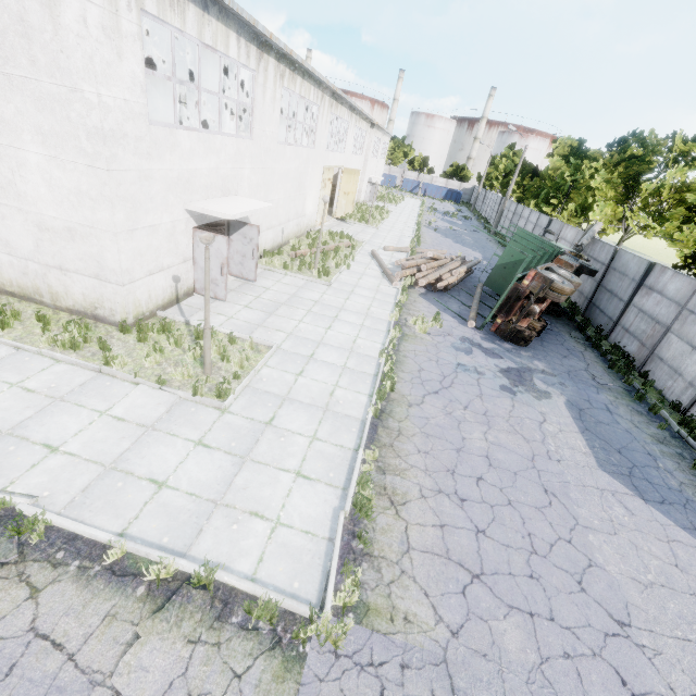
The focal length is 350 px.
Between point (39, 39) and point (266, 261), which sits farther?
point (266, 261)

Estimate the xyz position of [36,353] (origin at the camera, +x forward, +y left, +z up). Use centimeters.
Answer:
(791, 708, -14)

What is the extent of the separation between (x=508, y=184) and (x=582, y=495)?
197ft

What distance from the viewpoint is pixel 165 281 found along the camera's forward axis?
10.4 m

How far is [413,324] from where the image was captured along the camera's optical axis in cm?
1334

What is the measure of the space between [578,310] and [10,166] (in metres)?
22.8

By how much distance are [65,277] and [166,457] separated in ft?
20.4

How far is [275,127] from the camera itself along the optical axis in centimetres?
1459

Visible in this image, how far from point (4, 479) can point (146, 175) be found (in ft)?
23.1

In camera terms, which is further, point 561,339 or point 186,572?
point 561,339

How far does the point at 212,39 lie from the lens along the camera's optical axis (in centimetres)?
954

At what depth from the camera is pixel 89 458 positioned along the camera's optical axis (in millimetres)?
5934

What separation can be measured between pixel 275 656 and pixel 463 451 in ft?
17.2

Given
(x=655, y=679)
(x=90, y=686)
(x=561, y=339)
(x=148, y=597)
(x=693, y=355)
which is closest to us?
(x=90, y=686)

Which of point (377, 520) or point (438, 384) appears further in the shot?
point (438, 384)

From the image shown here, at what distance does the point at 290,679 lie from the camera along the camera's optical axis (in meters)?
4.02

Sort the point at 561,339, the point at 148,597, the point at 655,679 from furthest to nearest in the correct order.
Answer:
the point at 561,339 > the point at 655,679 > the point at 148,597

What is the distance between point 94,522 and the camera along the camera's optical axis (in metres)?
5.07

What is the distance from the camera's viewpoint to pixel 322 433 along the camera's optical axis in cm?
751

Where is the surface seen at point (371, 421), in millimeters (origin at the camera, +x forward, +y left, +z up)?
(8148, -547, -1719)

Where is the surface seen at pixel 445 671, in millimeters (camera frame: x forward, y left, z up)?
(4359, -1219, -4053)

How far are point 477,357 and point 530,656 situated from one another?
8.63 meters

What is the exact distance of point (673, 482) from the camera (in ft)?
27.5
